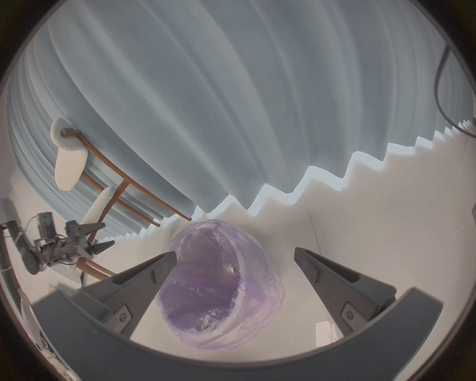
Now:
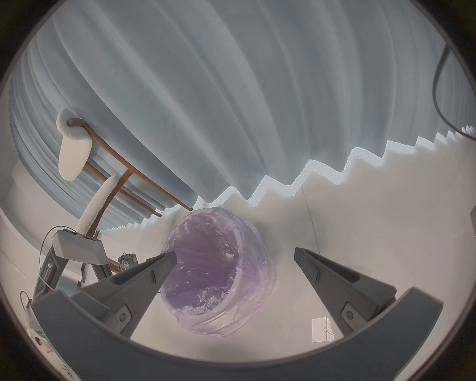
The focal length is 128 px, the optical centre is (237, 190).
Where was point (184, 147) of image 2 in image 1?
[180, 157]
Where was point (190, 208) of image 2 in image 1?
[189, 218]
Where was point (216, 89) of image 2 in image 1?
[212, 96]
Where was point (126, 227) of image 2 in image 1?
[124, 237]
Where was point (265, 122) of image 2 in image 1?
[264, 131]
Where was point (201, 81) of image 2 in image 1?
[196, 89]
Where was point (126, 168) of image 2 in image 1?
[123, 179]
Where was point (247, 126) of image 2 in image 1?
[245, 134]
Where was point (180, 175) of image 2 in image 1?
[177, 185]
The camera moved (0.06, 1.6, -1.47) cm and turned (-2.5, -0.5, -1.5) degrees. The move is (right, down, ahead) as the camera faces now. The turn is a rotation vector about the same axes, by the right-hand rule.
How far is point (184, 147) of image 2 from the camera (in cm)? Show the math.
Match in image 1: (180, 157)
Lens distortion: small
Corrected for the turn = (180, 157) rotated by (2.5, 0.5, 1.5) degrees = (182, 150)
Disparity in y = 150 − 147 = 3 px, too small to triangulate
Estimated depth ≈ 43.4 cm
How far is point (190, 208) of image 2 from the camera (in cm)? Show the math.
Match in image 1: (189, 218)
Lens distortion: small
Corrected for the turn = (189, 218) rotated by (2.5, 0.5, 1.5) degrees = (190, 211)
Disparity in y = 211 − 208 = 3 px, too small to triangulate
Estimated depth ≈ 69.2 cm
